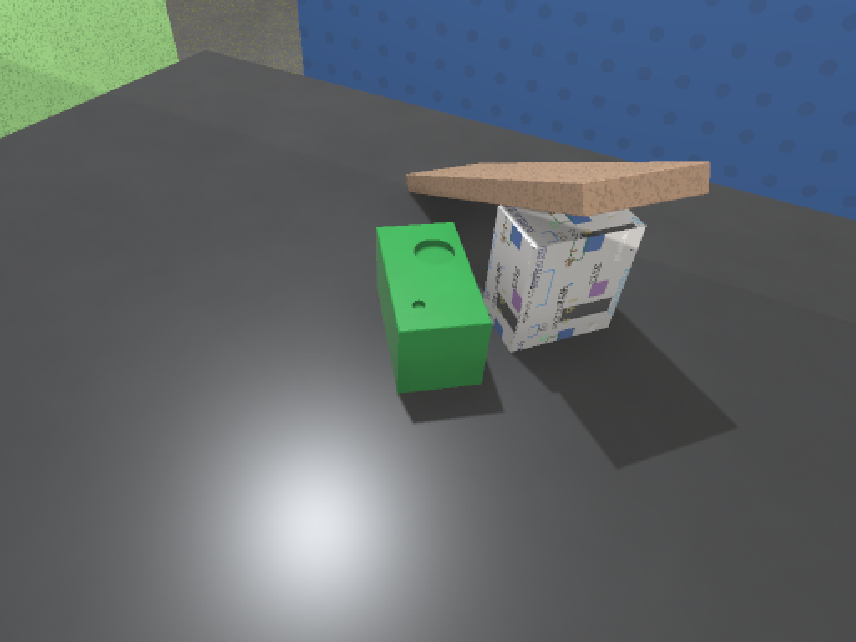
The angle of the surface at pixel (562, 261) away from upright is 0°.
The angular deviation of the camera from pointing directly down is 46°.
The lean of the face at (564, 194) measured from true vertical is 0°.
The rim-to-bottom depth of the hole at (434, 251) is 0.5 cm.
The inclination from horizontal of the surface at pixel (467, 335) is 89°.
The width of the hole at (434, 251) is 2.5 cm.
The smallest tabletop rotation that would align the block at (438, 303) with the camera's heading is 14°.
